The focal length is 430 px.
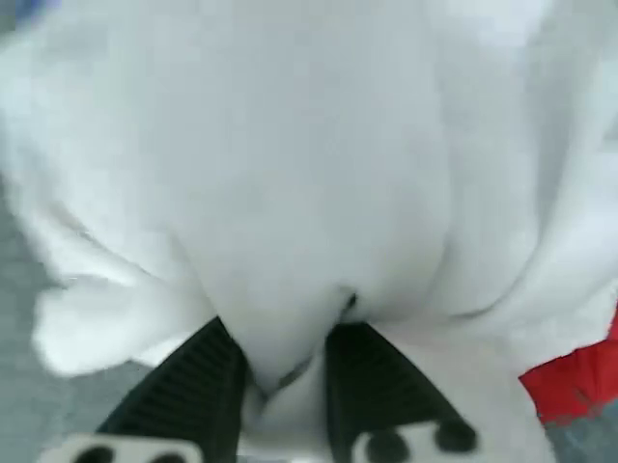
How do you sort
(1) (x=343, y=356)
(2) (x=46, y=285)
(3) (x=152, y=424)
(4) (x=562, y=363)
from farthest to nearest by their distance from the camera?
(2) (x=46, y=285), (4) (x=562, y=363), (1) (x=343, y=356), (3) (x=152, y=424)

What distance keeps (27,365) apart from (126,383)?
0.068 meters

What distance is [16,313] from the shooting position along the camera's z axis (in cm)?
27.2

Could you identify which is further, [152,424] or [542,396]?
[542,396]

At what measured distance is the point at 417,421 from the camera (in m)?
0.083

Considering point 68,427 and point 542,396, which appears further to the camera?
point 68,427

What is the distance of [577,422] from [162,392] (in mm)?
234

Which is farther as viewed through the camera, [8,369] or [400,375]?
[8,369]

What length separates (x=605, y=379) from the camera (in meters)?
0.228

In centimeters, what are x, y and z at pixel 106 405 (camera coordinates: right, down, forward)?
(-12.4, 10.7, 27.1)

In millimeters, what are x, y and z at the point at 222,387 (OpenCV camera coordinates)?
(-19, 34, 95)

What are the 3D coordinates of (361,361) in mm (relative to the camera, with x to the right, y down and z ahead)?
(13, 30, 103)

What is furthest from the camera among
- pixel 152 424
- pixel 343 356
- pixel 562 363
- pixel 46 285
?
pixel 46 285

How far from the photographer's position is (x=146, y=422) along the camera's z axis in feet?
0.272

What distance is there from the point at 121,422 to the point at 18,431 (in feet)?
0.884

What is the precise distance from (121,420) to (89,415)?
229 millimetres

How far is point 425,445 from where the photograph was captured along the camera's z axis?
0.074m

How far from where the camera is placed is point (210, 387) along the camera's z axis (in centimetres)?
9.5

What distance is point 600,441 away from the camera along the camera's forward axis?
23.2 cm

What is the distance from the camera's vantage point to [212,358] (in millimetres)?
104

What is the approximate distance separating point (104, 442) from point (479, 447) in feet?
0.210

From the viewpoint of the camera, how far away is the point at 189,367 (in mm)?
99
